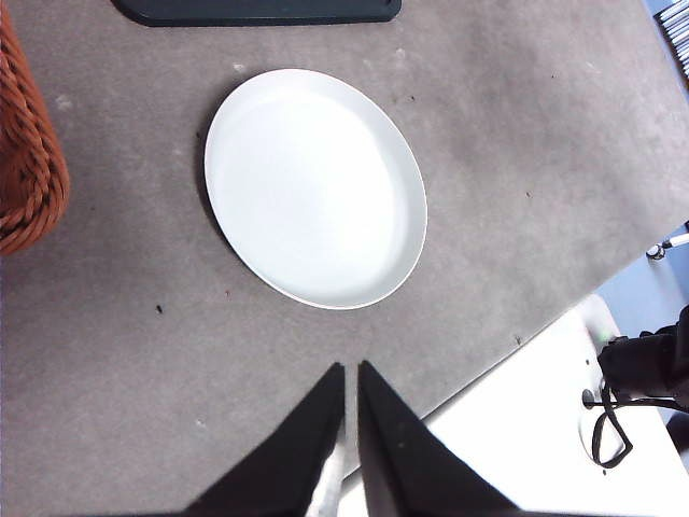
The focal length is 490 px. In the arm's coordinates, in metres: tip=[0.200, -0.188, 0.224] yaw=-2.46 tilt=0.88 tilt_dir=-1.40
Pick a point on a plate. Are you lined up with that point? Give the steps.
Plate: at (314, 182)
Spot straight below the gripper: (177, 424)
Offset right in the image ~ 0.077 m
Offset up in the image ~ 0.176 m
Image right, in the arm's axes = (cos(yaw), sin(yaw)) = (cos(-2.46), sin(-2.46)) = (-0.777, -0.630)
Image up, in the arm's axes = (-sin(yaw), cos(yaw)) = (0.630, -0.777)
Move = offset right * image right + offset up * image up = 0.077 * (-0.777, -0.630) + 0.176 * (0.630, -0.777) = (0.051, -0.185) m
Goal = tip + move = (0.200, -0.188) + (0.051, -0.185) = (0.251, -0.373) m
Distance to move = sqrt(0.051**2 + (-0.185)**2) = 0.192 m
Lined up (within 0.02 m)? 0.192 >= 0.02, so no
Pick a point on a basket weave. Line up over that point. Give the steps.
Basket weave: at (34, 178)
Spot straight below the gripper: (177, 424)
Offset right in the image ~ -0.090 m
Offset up in the image ~ 0.099 m
Image right, in the arm's axes = (cos(yaw), sin(yaw)) = (cos(-2.46), sin(-2.46)) = (-0.777, -0.630)
Image up, in the arm's axes = (-sin(yaw), cos(yaw)) = (0.630, -0.777)
Move = offset right * image right + offset up * image up = -0.090 * (-0.777, -0.630) + 0.099 * (0.630, -0.777) = (0.132, -0.020) m
Goal = tip + move = (0.200, -0.188) + (0.132, -0.020) = (0.332, -0.208) m
Distance to move = sqrt(0.132**2 + (-0.020)**2) = 0.134 m
Lined up before moving (within 0.02 m)? 0.134 >= 0.02, so no
